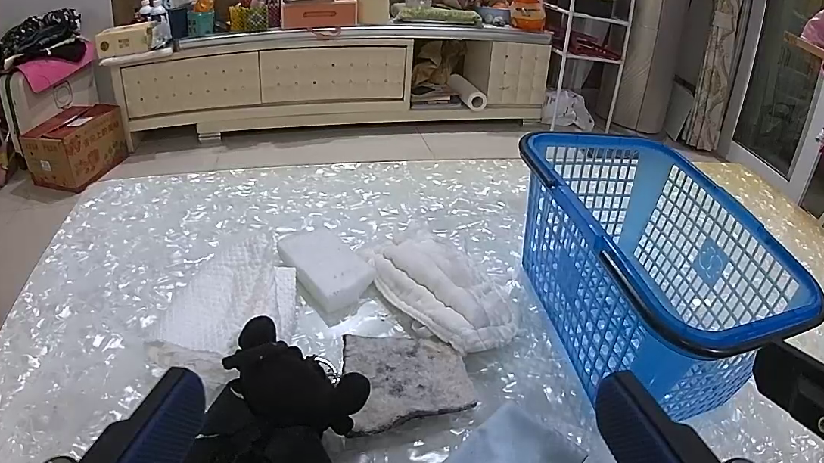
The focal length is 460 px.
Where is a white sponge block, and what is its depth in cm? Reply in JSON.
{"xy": [326, 269], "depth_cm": 40.7}
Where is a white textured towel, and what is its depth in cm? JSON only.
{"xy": [224, 303], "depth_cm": 34.5}
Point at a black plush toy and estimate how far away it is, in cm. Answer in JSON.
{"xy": [269, 432], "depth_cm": 25.1}
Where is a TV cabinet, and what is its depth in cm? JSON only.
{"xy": [315, 84], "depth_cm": 161.9}
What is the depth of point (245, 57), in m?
1.495
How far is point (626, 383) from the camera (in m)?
0.092
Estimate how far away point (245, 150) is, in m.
1.598
